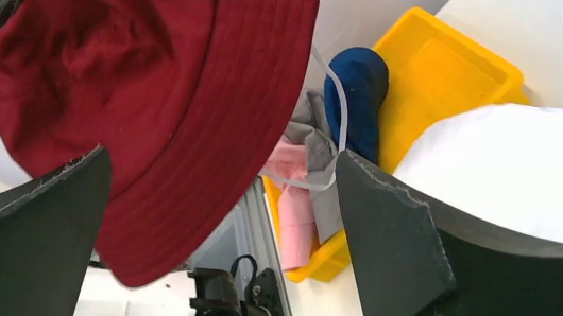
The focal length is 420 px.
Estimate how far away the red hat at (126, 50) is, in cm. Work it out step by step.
True span: about 16.7 cm
Opposite edges: (3, 27), (302, 83)
Span in the image = sqrt((302 - 3)^2 + (83 - 27)^2) = 304 px
Distance = focal length * true span / span in the image = 420 * 16.7 / 304 = 23.1 cm
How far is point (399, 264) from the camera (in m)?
0.091
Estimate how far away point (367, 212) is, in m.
0.114
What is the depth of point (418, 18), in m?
0.614
